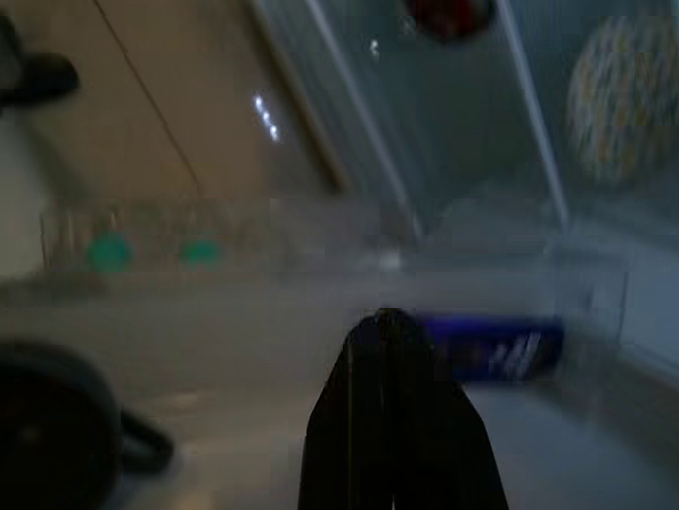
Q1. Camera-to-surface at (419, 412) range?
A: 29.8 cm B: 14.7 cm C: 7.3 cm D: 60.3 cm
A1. C

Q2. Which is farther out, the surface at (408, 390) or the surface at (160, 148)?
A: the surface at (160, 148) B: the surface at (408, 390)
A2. A

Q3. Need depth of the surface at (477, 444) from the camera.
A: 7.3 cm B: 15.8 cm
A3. A

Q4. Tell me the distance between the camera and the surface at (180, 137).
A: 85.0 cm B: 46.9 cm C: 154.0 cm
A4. A

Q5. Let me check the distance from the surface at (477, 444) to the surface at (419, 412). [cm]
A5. 1.1 cm

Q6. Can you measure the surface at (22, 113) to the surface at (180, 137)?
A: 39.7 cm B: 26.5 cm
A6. B

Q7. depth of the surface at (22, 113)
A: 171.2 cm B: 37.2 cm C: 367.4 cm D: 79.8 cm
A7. D

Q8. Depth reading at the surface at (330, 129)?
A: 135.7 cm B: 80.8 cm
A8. B

